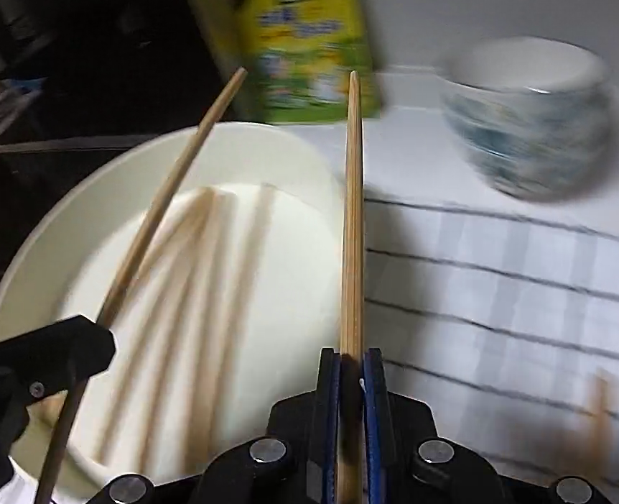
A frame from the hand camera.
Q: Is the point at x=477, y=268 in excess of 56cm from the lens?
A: no
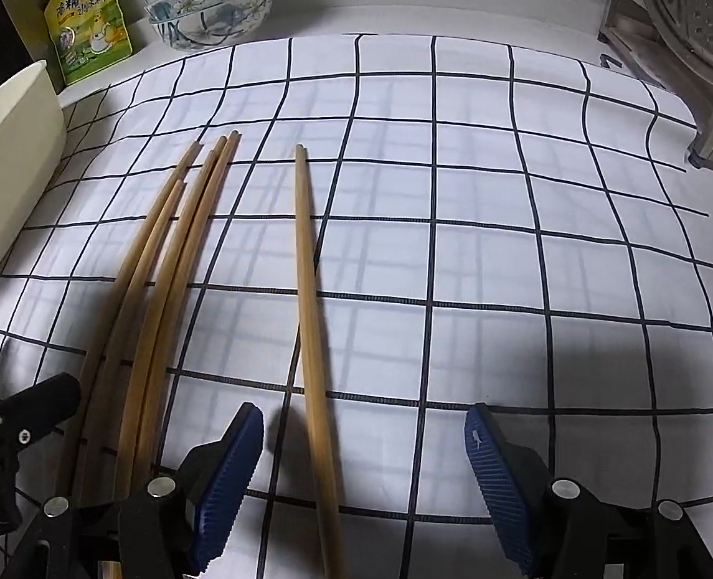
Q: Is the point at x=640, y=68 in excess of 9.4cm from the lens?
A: yes
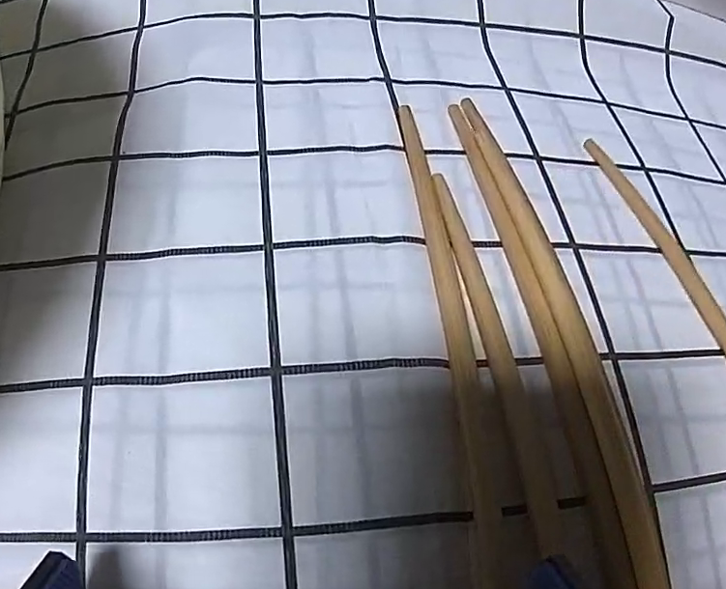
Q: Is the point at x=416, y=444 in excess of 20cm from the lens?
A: no
